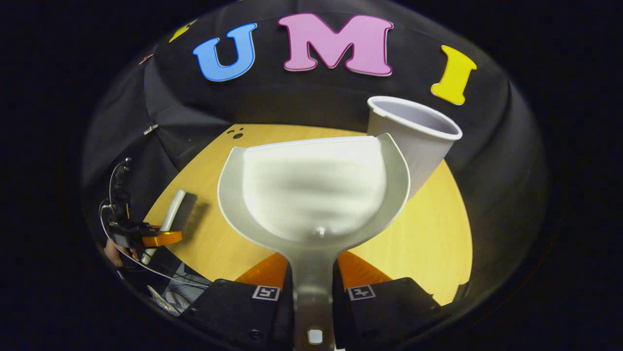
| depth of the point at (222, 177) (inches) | 5.8 |
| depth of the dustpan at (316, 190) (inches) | 6.7 |
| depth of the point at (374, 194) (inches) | 6.2 |
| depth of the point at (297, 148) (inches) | 7.2 |
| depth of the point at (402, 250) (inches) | 10.6 |
